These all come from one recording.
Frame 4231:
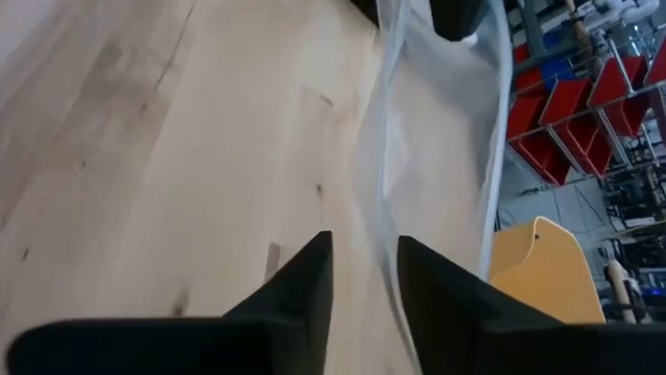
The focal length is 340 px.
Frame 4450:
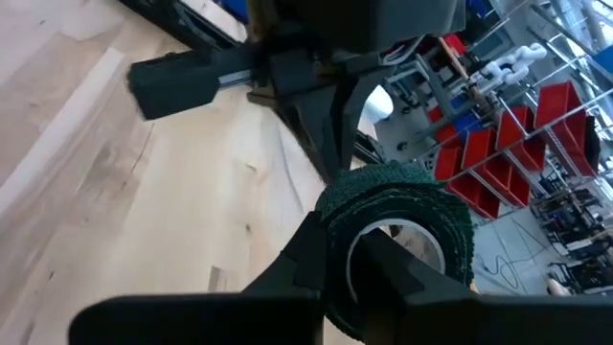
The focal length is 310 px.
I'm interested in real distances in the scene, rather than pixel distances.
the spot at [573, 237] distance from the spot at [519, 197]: 1967 millimeters
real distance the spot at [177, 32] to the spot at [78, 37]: 142 millimeters
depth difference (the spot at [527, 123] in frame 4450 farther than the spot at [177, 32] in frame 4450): 2121 millimeters
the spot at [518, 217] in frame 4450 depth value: 4997 millimeters
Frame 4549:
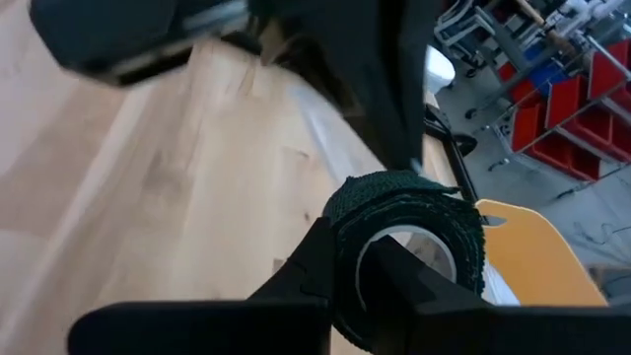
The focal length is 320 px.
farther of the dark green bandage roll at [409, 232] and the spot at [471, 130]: the spot at [471, 130]
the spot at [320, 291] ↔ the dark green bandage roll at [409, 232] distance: 48 millimeters
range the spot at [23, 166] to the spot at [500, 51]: 4247 millimeters
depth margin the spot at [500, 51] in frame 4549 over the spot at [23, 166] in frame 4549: 3290 millimeters
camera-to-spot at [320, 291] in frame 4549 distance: 61 millimeters
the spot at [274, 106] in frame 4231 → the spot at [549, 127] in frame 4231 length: 2952 millimeters
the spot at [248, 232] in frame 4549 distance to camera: 322 millimeters
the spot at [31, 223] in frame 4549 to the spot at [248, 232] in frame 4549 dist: 169 millimeters
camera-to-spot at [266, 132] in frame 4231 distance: 266 millimeters
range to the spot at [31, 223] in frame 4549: 235 millimeters
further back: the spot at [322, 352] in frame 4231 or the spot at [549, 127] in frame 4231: the spot at [549, 127] in frame 4231
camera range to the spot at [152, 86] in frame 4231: 211 millimeters
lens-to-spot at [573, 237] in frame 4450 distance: 4261 millimeters
